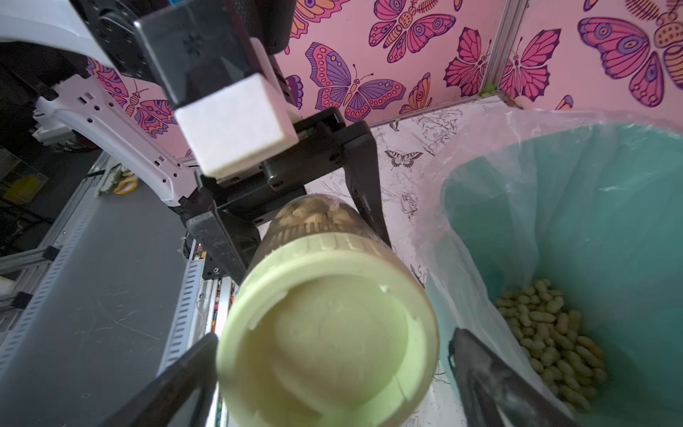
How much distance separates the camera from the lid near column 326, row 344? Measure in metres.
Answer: Roughly 0.086 metres from the viewpoint.
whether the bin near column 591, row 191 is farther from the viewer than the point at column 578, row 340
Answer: no
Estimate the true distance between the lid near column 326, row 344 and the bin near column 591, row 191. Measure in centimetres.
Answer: 31.0 centimetres or so.
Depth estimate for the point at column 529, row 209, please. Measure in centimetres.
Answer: Its depth is about 24.1 centimetres.
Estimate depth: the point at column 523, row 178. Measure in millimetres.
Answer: That's 219 millimetres.
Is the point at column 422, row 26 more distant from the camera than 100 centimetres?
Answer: no
